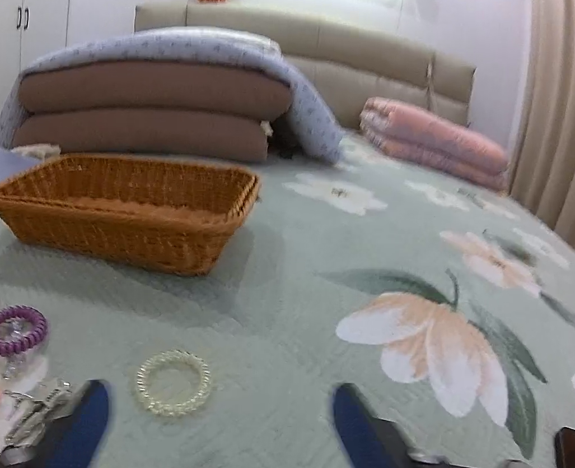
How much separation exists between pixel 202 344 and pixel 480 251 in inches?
20.06

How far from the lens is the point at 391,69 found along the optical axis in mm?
1642

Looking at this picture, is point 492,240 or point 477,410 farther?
point 492,240

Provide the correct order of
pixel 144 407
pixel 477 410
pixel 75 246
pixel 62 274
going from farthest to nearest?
pixel 75 246 > pixel 62 274 > pixel 477 410 > pixel 144 407

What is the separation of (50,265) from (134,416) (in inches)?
7.63

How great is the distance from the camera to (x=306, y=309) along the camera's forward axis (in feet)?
0.942

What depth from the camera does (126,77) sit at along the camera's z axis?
2.045 feet

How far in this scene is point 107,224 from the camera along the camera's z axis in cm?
26.3

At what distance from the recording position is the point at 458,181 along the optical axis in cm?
120.9

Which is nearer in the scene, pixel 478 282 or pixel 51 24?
pixel 478 282

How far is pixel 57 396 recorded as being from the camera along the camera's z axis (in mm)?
155

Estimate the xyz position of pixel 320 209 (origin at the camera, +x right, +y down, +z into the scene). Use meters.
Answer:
(0.051, -0.038, 0.530)

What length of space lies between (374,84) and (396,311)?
1639 millimetres

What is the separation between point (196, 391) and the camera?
7.42 inches

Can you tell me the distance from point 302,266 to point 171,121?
0.488 meters

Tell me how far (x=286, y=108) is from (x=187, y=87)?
21.6 centimetres

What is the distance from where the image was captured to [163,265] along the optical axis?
0.289m

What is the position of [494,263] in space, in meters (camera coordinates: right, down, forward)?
(0.351, 0.032, 0.502)

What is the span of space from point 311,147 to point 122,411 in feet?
2.372

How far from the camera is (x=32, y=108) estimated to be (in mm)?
607

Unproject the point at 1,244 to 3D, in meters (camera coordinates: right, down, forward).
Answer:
(-0.315, -0.003, 0.288)

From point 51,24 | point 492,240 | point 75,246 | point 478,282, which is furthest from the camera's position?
point 51,24

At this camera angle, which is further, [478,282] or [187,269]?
[478,282]
